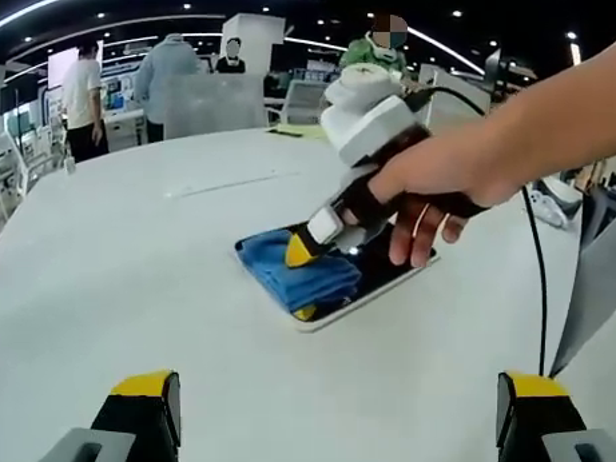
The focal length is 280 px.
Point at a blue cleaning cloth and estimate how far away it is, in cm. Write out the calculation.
Pixel: (328, 279)
Opposite edges: (241, 247), (342, 298)
Apparent size = sqrt((342 - 241)^2 + (298 - 247)^2) = 113 px
Physical size ≈ 12.0 cm
Distance from the camera = focal length * physical size / apparent size = 280 * 12.0 / 113 = 29.7 cm
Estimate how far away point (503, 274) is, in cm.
35.6
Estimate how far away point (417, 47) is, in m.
4.730
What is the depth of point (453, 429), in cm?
17.0
